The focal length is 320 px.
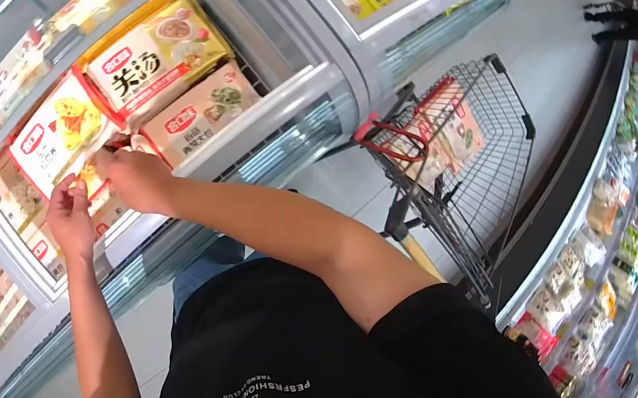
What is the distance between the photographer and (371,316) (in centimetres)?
26.1

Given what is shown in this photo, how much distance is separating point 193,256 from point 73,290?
33.2 cm

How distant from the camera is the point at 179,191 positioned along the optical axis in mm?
365

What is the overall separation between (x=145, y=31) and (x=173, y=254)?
53.8 cm

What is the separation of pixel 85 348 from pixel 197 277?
0.288 metres

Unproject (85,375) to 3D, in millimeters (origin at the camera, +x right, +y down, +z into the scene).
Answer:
(-308, 240, 298)

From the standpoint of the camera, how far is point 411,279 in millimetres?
273

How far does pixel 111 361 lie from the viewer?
319 mm

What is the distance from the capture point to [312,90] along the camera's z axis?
0.546m

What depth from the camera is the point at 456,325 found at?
10.16 inches

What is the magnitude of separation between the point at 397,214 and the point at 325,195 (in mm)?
1043

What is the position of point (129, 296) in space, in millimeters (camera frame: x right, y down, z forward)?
(-420, 220, 603)

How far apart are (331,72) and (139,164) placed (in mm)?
361

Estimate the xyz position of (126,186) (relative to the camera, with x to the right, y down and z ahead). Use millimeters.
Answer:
(-256, -19, 374)

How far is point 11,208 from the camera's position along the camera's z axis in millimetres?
550

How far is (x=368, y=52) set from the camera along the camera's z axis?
555mm

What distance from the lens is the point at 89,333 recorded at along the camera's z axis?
0.320 meters
